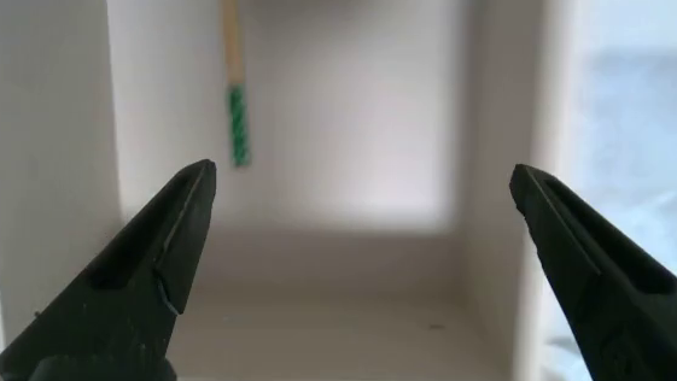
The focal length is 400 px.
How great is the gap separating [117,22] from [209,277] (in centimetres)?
21.9

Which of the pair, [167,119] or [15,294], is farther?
[167,119]

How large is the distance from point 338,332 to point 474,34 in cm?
24.0

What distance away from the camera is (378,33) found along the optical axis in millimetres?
301

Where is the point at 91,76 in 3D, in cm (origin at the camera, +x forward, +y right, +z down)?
(28.8, -18.3, -8.5)

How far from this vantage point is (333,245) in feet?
1.101

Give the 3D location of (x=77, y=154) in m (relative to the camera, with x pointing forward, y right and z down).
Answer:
(0.278, -0.186, -0.025)

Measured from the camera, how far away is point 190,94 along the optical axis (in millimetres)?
313

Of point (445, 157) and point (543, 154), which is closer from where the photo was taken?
point (543, 154)

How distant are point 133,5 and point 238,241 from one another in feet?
0.667

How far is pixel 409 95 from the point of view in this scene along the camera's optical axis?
30.9 cm

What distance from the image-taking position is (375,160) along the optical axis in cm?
32.0

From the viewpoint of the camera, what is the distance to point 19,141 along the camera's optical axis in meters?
0.229

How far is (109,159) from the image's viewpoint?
1.030 ft

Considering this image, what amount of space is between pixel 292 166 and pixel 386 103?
9.2 cm

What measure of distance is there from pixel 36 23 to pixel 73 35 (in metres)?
0.031

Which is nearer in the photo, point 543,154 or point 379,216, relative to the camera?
point 543,154

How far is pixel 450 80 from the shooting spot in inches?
12.02

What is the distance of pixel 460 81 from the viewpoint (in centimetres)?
30.5

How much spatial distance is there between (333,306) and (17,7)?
11.34 inches

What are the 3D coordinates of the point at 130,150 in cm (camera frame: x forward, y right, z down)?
(32.2, -17.1, -3.3)
